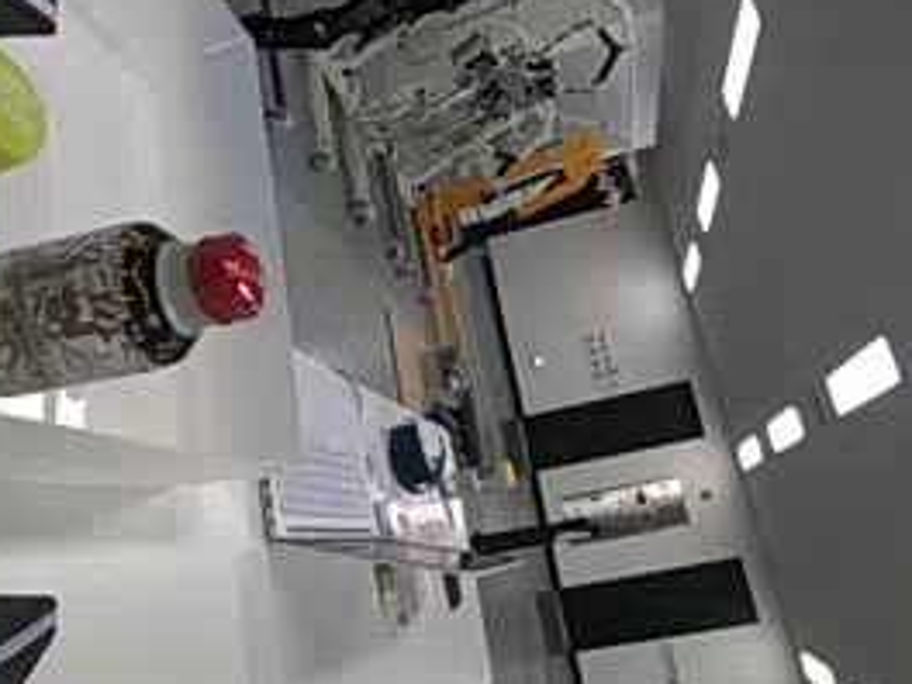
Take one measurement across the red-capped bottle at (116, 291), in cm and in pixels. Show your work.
True size ≈ 6.1 cm
Opposite edges: (105, 228), (132, 374)
Size in pixels = √((132 - 105)² + (374 - 228)²) = 148 px
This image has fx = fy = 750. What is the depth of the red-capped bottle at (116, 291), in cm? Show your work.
Depth = focal length × true size / size in pixels = 750 × 6.1 / 148 = 30.9 cm
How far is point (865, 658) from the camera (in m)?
5.582
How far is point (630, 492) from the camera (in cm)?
839.9
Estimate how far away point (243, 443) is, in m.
0.495
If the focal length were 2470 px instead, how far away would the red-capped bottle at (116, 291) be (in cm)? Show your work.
Depth = focal length × true size / size in pixels = 2470 × 6.1 / 148 = 101.8 cm
